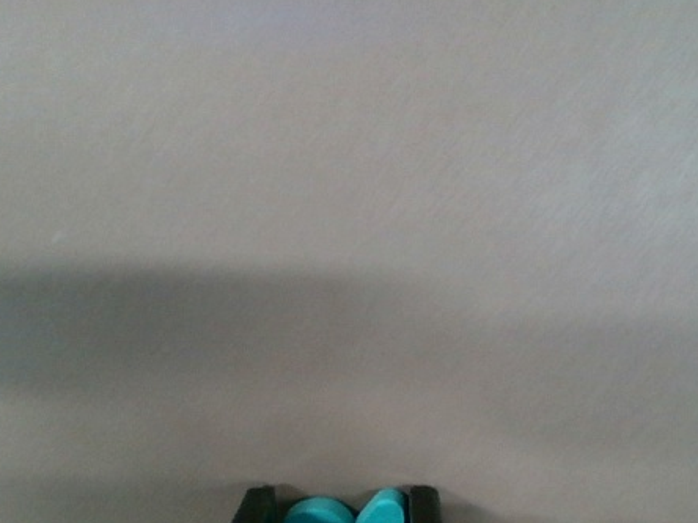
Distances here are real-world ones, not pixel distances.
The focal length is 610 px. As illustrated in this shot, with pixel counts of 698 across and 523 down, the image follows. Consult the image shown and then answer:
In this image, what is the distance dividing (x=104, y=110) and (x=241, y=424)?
8.9cm

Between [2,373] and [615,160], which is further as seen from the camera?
[2,373]

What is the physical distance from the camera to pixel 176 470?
16.3cm

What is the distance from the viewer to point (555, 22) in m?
0.146

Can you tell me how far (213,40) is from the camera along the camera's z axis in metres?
0.158

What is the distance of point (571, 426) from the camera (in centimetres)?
14.8

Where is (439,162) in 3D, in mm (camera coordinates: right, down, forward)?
(22, -24, 151)

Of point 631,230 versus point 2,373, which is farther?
point 2,373

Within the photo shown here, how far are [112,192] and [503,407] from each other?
115 millimetres

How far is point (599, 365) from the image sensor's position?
14.6 centimetres

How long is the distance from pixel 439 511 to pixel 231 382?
0.203 feet

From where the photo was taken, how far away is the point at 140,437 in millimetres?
164

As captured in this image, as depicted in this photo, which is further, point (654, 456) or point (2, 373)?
point (2, 373)

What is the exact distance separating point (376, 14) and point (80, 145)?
83 mm

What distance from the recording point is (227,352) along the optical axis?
6.29 inches

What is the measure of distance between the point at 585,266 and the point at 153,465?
0.124m

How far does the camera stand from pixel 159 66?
6.30 inches

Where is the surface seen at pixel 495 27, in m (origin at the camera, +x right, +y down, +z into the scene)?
(0.036, -0.057, 0.148)

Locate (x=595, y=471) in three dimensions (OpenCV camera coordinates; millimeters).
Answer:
(62, 53, 147)

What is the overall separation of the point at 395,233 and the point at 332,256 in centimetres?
1.7

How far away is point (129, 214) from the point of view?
16.2cm
